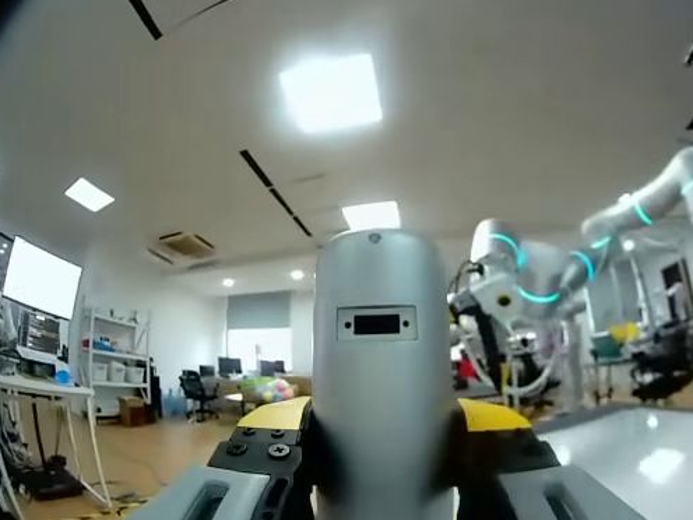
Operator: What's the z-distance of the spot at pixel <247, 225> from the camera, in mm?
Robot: 3521 mm
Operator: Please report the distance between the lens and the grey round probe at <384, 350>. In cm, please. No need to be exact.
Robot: 8 cm
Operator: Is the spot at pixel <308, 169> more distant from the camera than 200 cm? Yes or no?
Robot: yes
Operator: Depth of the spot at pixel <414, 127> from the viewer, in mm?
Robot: 2152 mm
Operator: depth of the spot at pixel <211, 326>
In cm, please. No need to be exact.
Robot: 545 cm
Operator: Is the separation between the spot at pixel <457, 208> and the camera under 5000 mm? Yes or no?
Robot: yes
